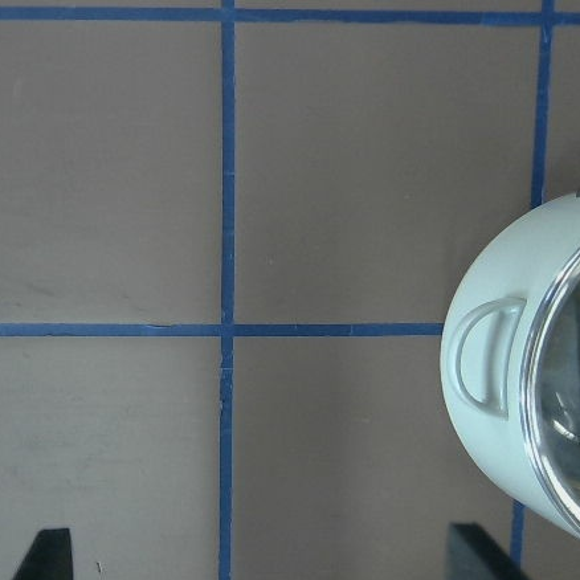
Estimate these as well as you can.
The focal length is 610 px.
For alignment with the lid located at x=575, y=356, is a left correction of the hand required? no
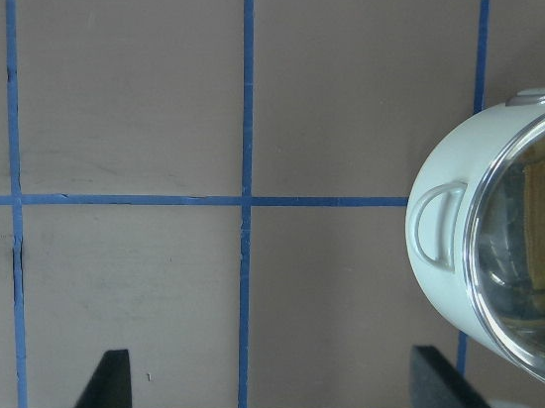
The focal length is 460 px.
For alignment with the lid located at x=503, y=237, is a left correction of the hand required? no
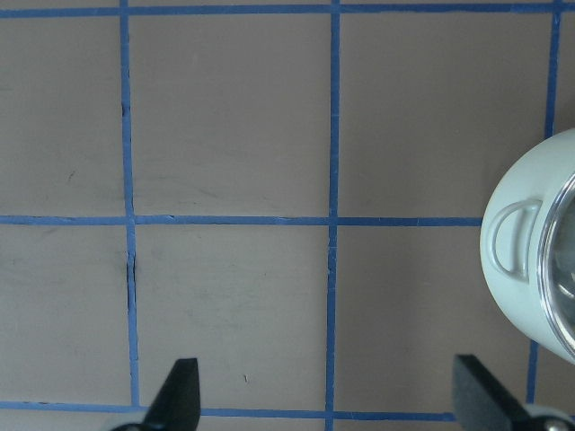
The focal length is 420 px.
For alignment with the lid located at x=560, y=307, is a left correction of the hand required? no
